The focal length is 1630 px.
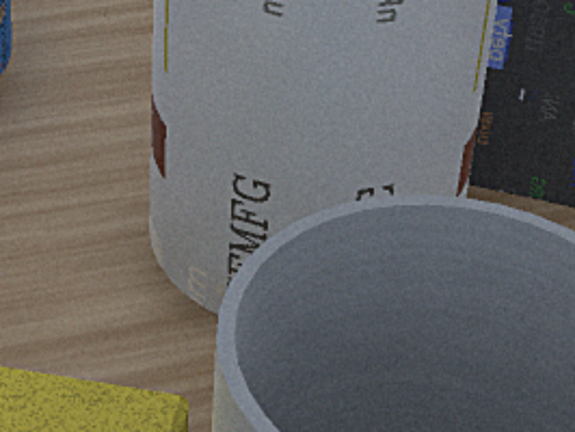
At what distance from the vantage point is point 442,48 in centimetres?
37.2

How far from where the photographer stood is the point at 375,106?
373mm

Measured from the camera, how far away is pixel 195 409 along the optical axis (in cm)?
40.2

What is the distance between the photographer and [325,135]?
37.6 centimetres
